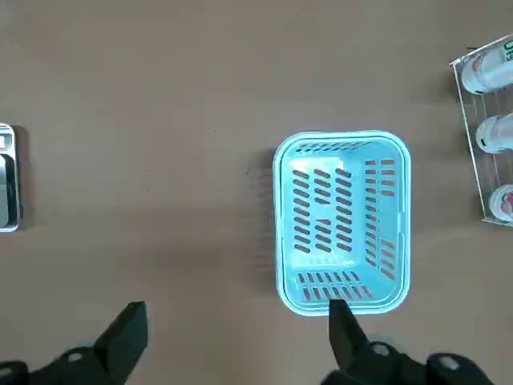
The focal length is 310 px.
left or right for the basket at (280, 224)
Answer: right
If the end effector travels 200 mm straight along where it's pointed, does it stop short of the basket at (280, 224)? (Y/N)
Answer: Y.
